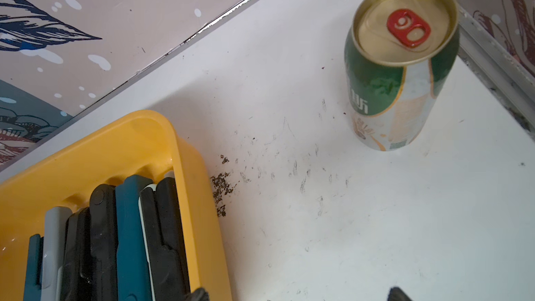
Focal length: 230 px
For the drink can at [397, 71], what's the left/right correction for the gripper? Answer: About 52 millimetres to the right, I think.
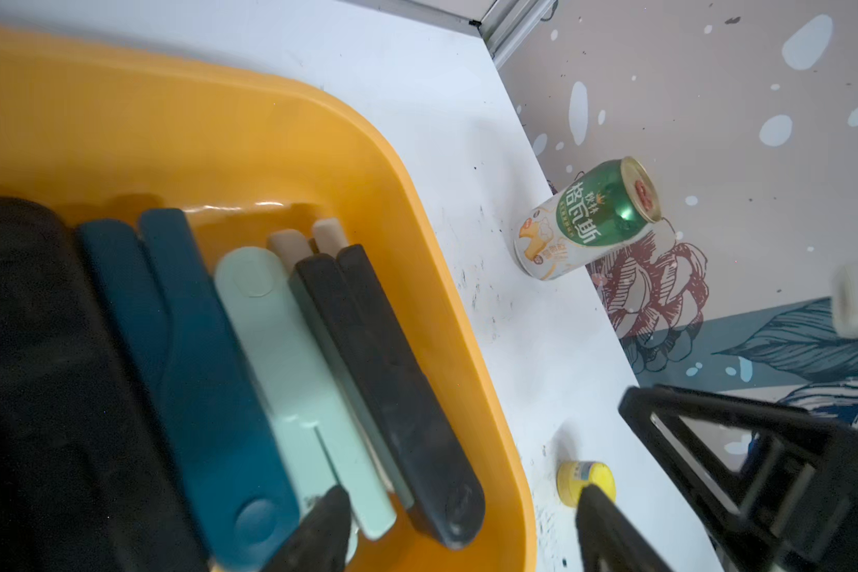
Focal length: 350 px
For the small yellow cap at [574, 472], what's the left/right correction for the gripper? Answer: About 91 millimetres to the right, I think.
